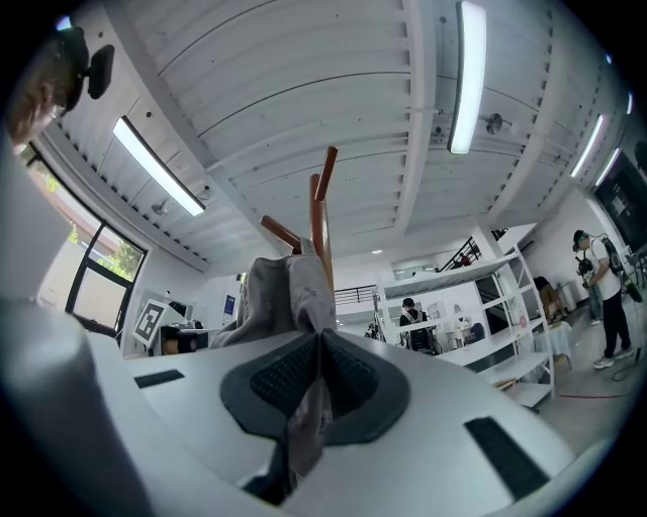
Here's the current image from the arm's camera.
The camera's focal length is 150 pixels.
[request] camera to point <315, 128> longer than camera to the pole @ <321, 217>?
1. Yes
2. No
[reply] 1
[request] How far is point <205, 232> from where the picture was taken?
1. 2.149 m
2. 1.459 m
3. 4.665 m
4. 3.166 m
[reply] 1
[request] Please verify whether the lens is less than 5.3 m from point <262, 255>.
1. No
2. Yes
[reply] 2
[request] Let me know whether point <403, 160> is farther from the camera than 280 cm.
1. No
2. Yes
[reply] 1
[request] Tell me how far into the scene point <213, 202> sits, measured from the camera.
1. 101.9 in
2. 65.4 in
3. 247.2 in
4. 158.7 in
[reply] 2
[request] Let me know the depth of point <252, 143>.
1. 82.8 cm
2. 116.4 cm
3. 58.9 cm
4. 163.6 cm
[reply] 2
